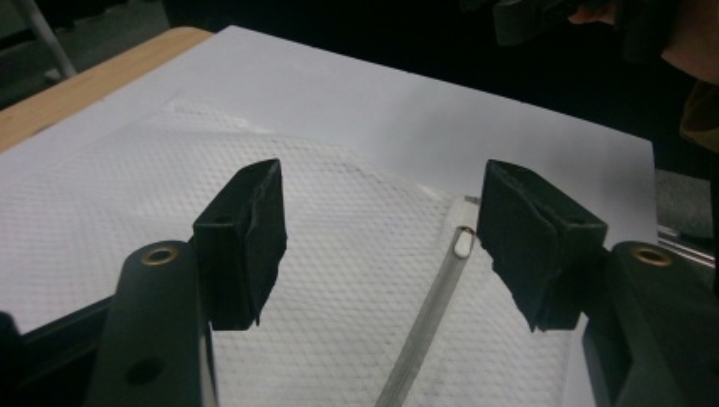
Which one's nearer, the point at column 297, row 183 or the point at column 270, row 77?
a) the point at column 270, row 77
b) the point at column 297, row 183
b) the point at column 297, row 183
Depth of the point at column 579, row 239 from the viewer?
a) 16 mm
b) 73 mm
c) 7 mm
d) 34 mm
b) 73 mm
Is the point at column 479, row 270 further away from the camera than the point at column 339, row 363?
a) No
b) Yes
b) Yes
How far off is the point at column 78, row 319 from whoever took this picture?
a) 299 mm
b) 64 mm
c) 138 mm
b) 64 mm
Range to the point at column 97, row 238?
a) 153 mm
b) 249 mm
b) 249 mm
